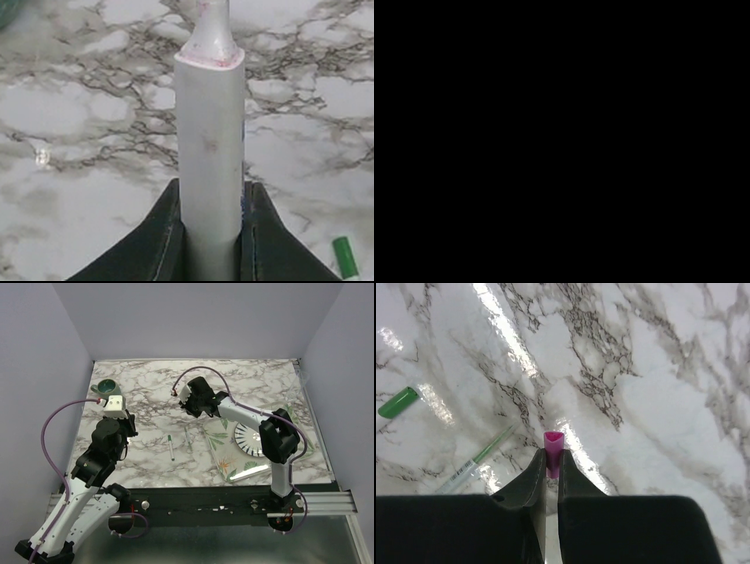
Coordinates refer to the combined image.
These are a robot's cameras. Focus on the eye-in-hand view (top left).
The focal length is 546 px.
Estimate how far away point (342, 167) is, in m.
0.44
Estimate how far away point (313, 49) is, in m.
0.49
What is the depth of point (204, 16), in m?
0.09
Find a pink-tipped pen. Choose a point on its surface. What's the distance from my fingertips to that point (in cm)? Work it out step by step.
Where the fingertips would meet: pixel (220, 196), depth ≈ 14.9 cm
Pink-tipped pen: pixel (210, 93), depth ≈ 9.2 cm
Forward = object depth - fingertip depth = 9.2 - 14.9 = -5.7 cm
Right of the fingertips ≈ 0.1 cm
Down from the fingertips ≈ -2.4 cm
Straight-line distance = √(forward² + right² + down²) = √((-5.7)² + 0.1² + (-2.4)²) = 6.2 cm
